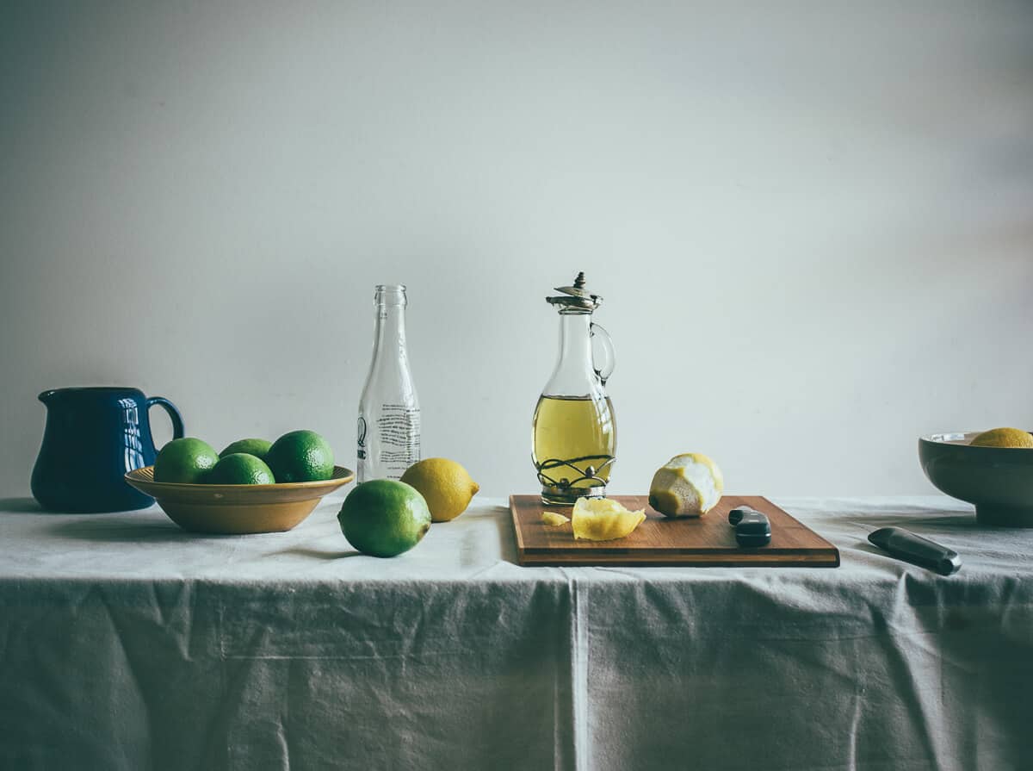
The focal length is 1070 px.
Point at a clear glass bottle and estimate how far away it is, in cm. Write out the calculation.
Pixel: (574, 407)
Edges: (568, 505), (580, 273)
Apparent span = √((580 - 568)² + (505 - 273)²) = 232 px
True span ≈ 19.3 cm
Distance = focal length × true span / apparent span = 1070 × 19.3 / 232 = 89.0 cm
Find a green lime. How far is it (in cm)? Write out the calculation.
Pixel: (384, 518)
Edges: (337, 519), (429, 516)
Apparent span = √((429 - 337)² + (519 - 516)²) = 92 px
True span ≈ 6.5 cm
Distance = focal length × true span / apparent span = 1070 × 6.5 / 92 = 75.6 cm
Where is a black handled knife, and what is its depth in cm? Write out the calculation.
Pixel: (916, 550)
Edges: (869, 532), (960, 567)
Apparent span = √((960 - 869)² + (567 - 532)²) = 97 px
True span ≈ 6.6 cm
Distance = focal length × true span / apparent span = 1070 × 6.6 / 97 = 72.8 cm
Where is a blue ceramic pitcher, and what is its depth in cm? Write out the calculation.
Pixel: (96, 449)
Edges: (45, 507), (143, 394)
Apparent span = √((143 - 45)² + (507 - 394)²) = 150 px
True span ≈ 12.5 cm
Distance = focal length × true span / apparent span = 1070 × 12.5 / 150 = 89.2 cm
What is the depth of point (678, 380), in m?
1.153
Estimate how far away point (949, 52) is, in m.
1.142
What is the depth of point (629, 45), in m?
1.116
